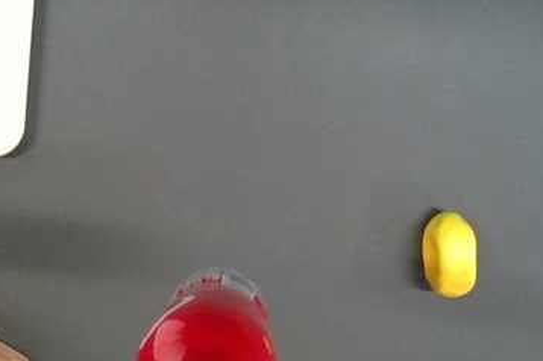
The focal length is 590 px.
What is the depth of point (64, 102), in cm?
53.9
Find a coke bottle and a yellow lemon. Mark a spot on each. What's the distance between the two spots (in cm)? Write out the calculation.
Coke bottle: pixel (207, 357), depth ≈ 18.0 cm
Yellow lemon: pixel (449, 246), depth ≈ 53.9 cm
Offset across the image ≈ 21.9 cm
Depth offset = 53.9 − 18.0 = 35.9 cm
Straight-line distance = √(offset across the image² + depth offset²) = √(21.9² + 35.9²) = 42.1 cm
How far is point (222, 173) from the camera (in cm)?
56.2
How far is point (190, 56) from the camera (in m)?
0.525
